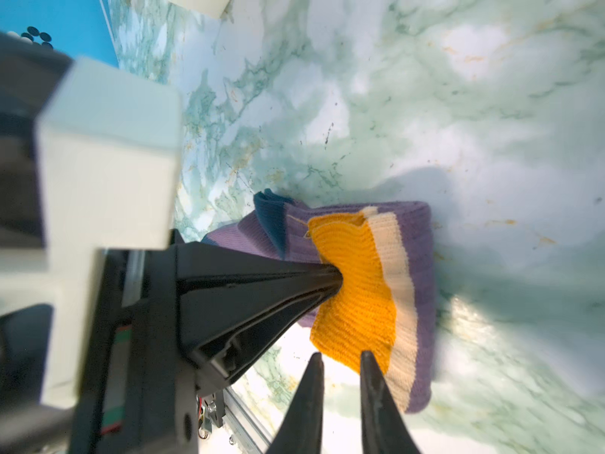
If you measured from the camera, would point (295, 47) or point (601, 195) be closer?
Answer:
Point (601, 195)
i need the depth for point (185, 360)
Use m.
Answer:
0.102 meters
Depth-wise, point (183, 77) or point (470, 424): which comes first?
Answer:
Point (470, 424)
